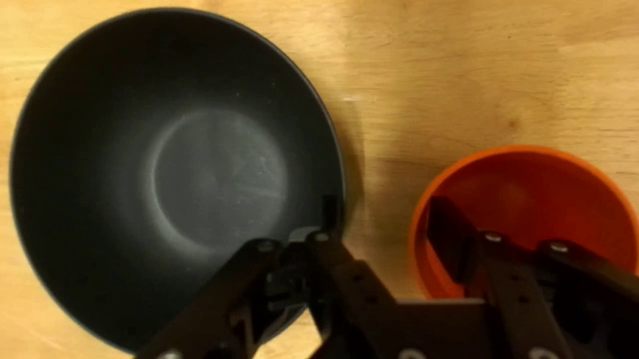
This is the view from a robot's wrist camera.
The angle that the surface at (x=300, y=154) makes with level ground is 42°.
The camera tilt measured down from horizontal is 80°.
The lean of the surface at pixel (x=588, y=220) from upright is 11°.
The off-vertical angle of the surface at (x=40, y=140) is 18°.
